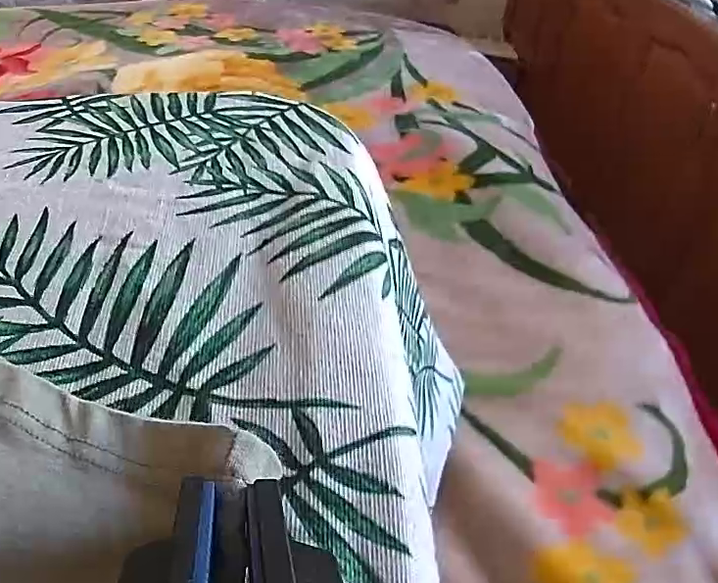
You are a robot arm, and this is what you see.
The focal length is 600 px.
lens-to-point at 129,219 distance:
20.6 cm.
lens-to-point at 679,44 distance:
115.4 cm.
lens-to-point at 303,84 distance:
96.7 cm.
lens-to-point at 335,279 distance:
19.4 cm.
